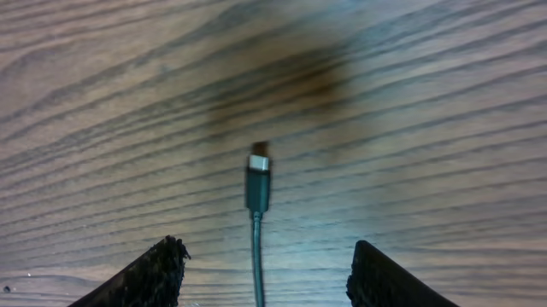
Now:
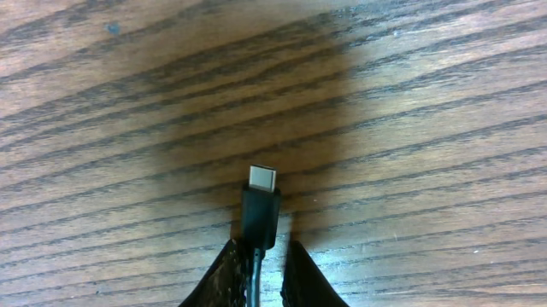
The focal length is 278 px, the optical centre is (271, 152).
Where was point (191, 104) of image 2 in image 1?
[212, 114]
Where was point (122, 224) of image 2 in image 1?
[167, 197]
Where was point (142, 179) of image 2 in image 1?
[180, 165]
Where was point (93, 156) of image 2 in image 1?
[149, 150]
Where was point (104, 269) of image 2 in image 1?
[154, 230]
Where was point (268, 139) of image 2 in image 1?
[264, 136]
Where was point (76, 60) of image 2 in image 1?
[140, 88]
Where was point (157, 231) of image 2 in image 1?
[190, 202]
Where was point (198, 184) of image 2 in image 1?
[218, 168]
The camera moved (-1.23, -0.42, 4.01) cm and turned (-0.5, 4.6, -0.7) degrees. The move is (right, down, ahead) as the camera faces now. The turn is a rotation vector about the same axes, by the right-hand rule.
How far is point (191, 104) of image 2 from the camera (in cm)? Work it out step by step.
In image 1: (212, 114)
Lens distortion: small
Without the rotation = (212, 114) rotated by (0.5, -4.6, 0.7) degrees = (189, 110)
Shift in y = 110 − 104 = 6 px, too small to triangulate
Depth by eye ≈ 8.2 cm
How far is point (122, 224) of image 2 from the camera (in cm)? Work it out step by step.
In image 1: (167, 197)
Lens distortion: small
Without the rotation = (167, 197) rotated by (0.5, -4.6, 0.7) degrees = (140, 195)
Shift in y = 195 − 224 = -29 px
Pixels from centre = 195 − 152 = 43 px
Depth = (focal length × move down − pixels from centre × move ahead) / shift = (278 × (-0.42) − 43 × 4.01) / (-29) = (-116.76 − 172.43) / (-29) = -289.19 / (-29) = 10.0 cm
